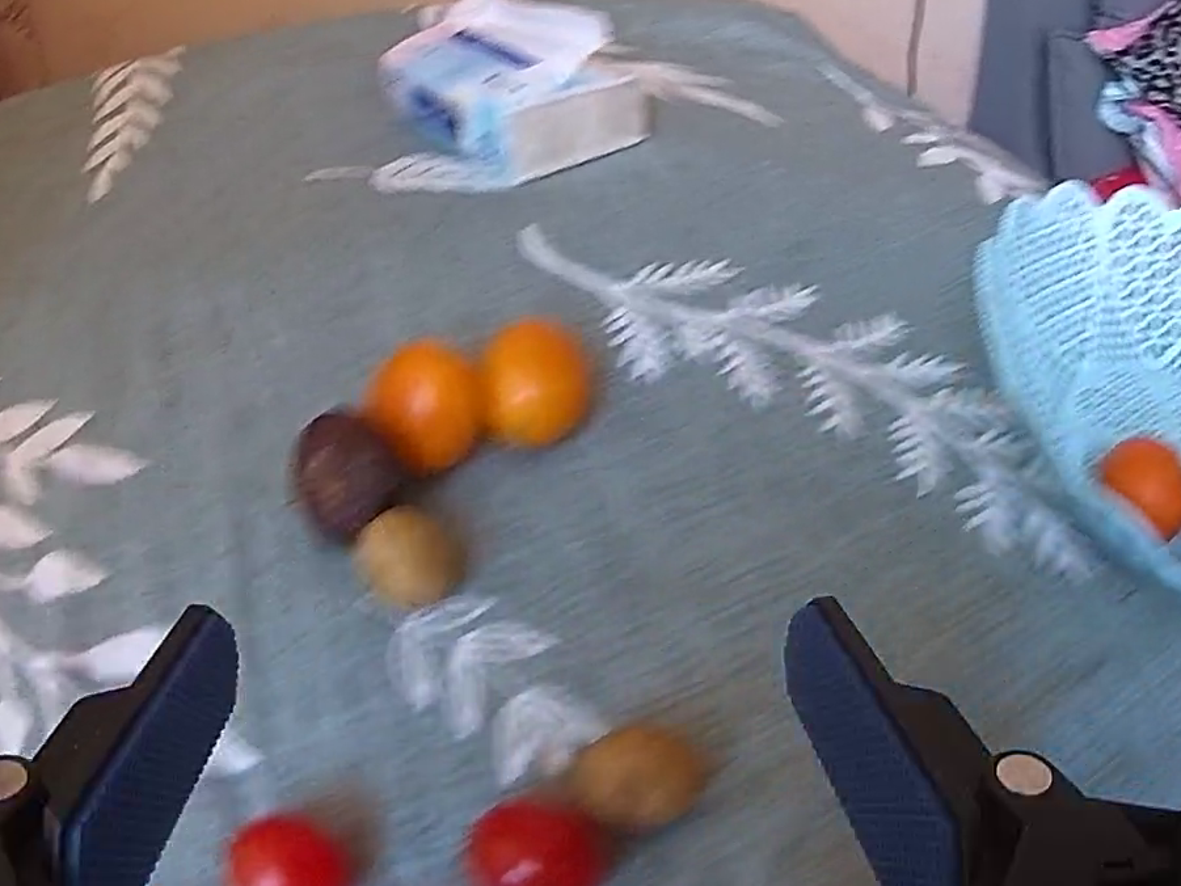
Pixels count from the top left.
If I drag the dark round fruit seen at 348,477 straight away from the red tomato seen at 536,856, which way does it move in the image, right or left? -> left
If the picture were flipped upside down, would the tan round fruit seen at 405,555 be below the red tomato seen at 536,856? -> yes
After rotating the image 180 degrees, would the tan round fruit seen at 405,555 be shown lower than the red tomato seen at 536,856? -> yes
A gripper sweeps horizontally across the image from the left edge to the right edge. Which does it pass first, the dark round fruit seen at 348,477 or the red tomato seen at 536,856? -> the dark round fruit
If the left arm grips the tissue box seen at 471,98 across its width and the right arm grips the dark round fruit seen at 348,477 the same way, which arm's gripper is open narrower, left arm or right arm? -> right arm
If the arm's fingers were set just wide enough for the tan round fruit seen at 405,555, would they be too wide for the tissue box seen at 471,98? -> no
